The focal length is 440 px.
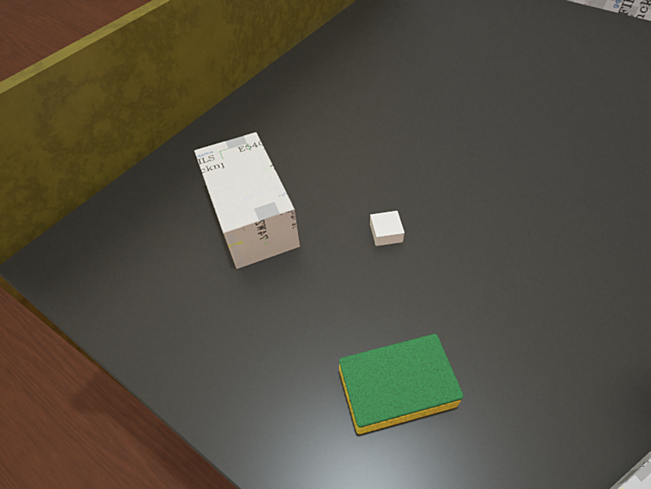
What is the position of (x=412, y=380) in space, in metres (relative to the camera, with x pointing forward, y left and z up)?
(0.397, -0.078, -0.121)

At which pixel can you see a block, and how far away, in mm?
[386,228], 513 mm

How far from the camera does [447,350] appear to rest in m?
0.44

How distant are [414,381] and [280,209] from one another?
0.22 metres

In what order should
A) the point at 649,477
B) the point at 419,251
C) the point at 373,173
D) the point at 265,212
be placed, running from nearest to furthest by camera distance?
the point at 649,477, the point at 265,212, the point at 419,251, the point at 373,173

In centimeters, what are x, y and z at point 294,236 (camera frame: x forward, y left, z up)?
(50.6, 3.6, 0.9)

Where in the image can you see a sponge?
(399, 383)

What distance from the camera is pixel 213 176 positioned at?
1.652 ft

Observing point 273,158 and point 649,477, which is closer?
point 649,477

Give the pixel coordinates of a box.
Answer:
[248, 200]

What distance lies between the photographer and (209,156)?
1.716ft

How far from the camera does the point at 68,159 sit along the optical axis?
559mm

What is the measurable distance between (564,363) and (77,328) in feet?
1.63

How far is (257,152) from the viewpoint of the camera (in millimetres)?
524

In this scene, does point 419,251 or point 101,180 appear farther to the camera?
point 101,180

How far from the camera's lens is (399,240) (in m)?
0.52

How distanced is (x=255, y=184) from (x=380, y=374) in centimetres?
24.1

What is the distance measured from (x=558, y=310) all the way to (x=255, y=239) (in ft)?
1.07

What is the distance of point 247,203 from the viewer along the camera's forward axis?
477mm

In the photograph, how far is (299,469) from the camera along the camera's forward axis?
384 mm
